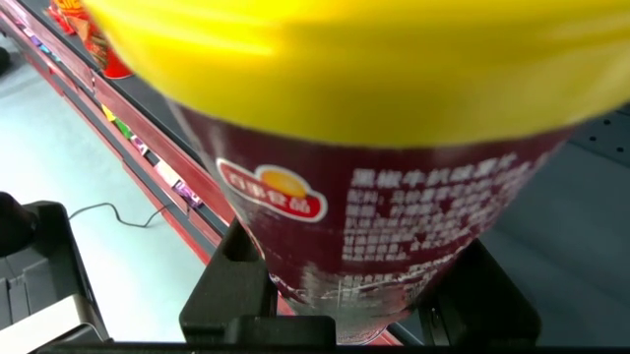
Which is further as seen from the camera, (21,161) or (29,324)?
(21,161)

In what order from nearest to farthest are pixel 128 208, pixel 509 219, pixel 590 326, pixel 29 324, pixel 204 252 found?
pixel 590 326 → pixel 509 219 → pixel 29 324 → pixel 204 252 → pixel 128 208

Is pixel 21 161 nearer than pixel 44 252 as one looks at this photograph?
No

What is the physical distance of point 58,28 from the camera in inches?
25.51

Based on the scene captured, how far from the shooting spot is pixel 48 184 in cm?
163.8

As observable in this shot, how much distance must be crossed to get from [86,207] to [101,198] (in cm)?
7.8

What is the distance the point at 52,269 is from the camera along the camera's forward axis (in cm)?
46.2

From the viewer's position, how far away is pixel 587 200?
12.32 inches

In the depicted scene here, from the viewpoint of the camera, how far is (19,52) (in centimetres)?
238.1

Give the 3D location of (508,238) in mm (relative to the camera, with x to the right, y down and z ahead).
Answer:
(176, 56, 291)

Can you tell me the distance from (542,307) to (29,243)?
0.640 meters

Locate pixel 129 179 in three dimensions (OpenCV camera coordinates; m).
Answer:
(-0.901, 0.016, 1.583)

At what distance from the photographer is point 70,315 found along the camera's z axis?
0.405 metres

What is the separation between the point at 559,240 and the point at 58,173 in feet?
6.804

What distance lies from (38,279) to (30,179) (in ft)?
5.420

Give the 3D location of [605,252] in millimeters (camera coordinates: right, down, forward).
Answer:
(253, 66, 278)

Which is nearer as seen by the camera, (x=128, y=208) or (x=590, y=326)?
(x=590, y=326)

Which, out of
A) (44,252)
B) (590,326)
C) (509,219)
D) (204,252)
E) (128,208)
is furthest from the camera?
(128,208)

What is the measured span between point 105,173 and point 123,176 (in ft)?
0.374

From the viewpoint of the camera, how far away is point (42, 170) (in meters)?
1.696

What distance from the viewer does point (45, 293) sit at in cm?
43.2

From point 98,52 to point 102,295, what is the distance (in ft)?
3.783

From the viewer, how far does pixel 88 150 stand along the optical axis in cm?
173.5
